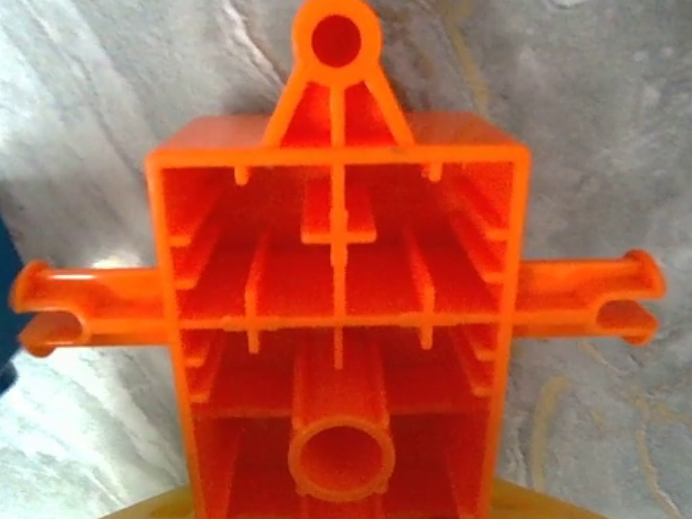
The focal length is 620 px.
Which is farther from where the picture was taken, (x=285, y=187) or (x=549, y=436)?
(x=549, y=436)

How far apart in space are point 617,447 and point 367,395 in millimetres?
51

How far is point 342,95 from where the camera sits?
0.168ft

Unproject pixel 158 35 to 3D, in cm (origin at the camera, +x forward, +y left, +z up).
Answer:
(6.8, 2.1, 2.5)

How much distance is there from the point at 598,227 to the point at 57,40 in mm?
68

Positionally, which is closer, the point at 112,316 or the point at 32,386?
the point at 112,316

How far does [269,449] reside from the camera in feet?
0.245

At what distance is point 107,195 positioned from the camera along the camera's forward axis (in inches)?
2.93

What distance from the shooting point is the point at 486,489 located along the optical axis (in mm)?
62

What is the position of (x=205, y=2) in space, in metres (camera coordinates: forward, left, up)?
(0.067, 0.015, 0.028)

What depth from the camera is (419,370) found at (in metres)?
0.070

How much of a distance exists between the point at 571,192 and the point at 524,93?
0.014m

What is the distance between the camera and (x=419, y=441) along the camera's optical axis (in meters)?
0.075

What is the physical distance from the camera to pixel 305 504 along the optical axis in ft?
0.220

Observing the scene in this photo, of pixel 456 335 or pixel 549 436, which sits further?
pixel 549 436

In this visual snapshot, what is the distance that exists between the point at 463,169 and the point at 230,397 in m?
0.034

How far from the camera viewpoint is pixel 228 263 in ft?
0.216

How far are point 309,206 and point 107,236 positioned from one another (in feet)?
0.104

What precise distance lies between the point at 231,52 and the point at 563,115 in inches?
1.54

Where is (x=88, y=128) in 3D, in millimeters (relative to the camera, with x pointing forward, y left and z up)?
(71, 30, 15)

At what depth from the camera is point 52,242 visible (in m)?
0.076
